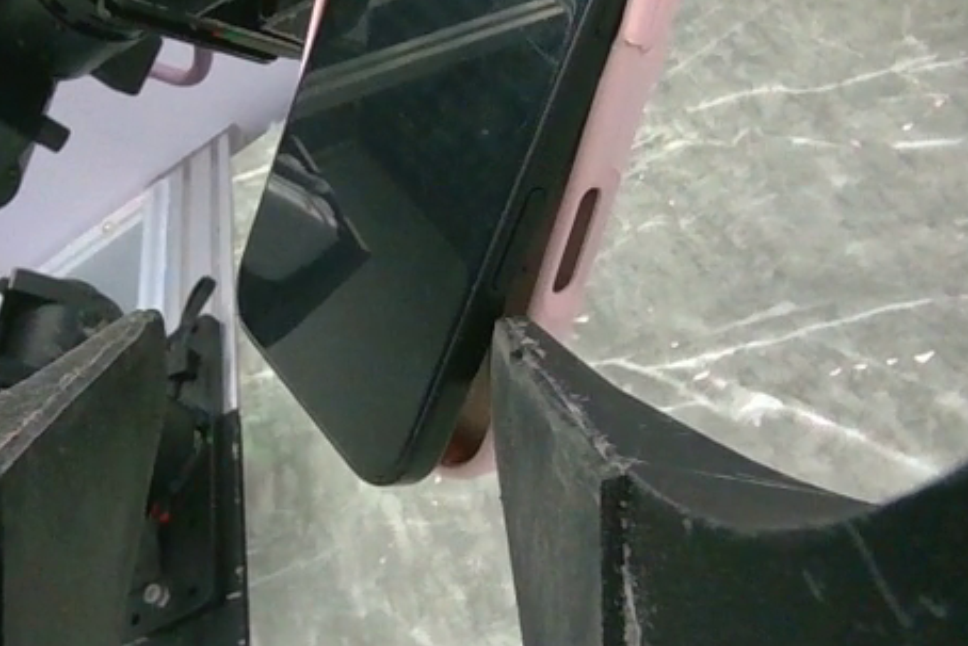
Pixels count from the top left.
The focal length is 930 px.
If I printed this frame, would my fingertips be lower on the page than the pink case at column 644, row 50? Yes.
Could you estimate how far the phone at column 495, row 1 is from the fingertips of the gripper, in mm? About 59 millimetres.
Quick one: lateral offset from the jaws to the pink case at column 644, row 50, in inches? 1.8 inches right or so.
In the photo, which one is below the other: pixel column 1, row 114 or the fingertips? In the photo, the fingertips are below pixel column 1, row 114.
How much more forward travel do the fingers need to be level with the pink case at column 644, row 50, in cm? Something like 2.2 centimetres.
